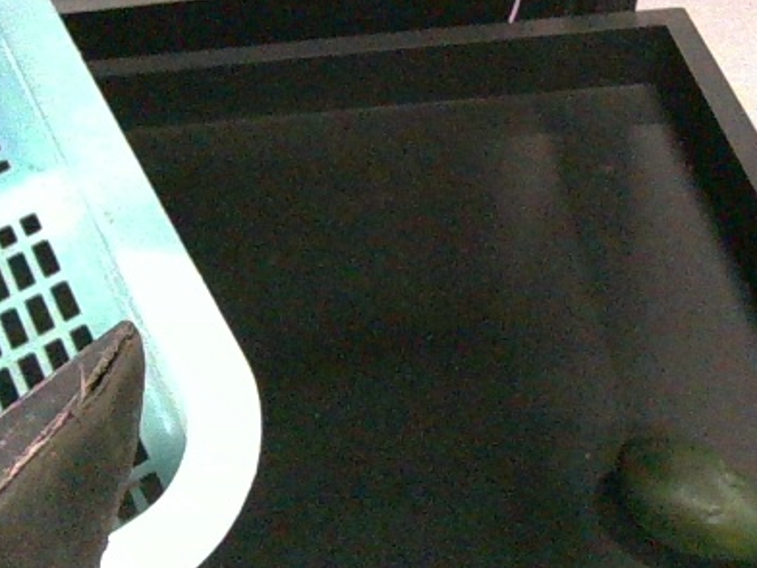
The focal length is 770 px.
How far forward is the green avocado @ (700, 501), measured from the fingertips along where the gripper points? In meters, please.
about 0.21 m
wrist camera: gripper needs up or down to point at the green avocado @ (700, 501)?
down
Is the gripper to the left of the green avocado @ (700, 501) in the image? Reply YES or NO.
YES
